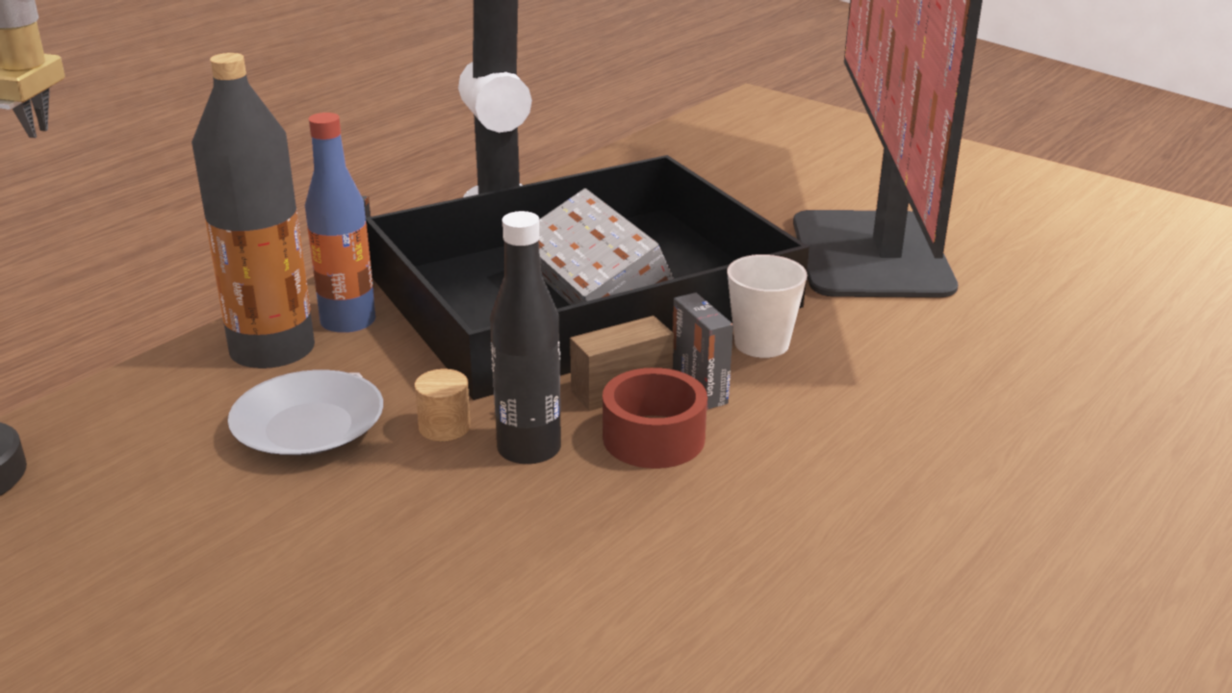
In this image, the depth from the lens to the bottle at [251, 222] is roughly 1.20 m.
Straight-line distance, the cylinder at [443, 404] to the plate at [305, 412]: 0.15 m.
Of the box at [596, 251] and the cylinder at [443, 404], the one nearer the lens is the cylinder.
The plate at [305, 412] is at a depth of 1.20 m.
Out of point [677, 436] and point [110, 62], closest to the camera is point [677, 436].
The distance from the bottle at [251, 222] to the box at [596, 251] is 0.36 m.
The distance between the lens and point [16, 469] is 1.10 m.
